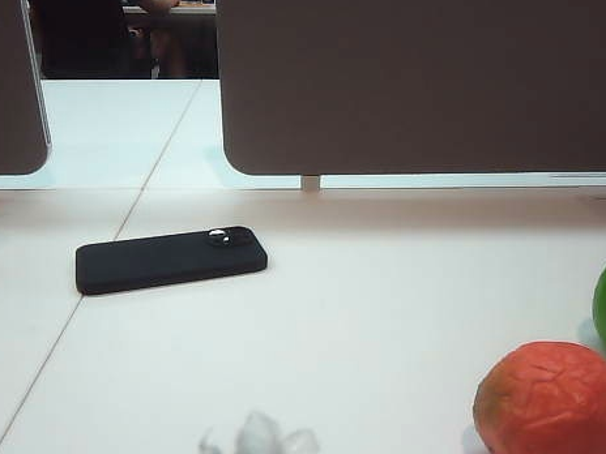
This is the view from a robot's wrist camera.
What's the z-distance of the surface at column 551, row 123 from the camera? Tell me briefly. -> Somewhere near 68.0 cm.
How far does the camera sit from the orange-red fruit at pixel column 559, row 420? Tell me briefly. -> Somewhere near 26.8 cm.
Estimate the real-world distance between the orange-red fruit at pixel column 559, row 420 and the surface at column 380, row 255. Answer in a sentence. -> I get 29.5 cm.
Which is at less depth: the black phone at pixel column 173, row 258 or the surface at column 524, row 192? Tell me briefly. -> The black phone at pixel column 173, row 258, I think.
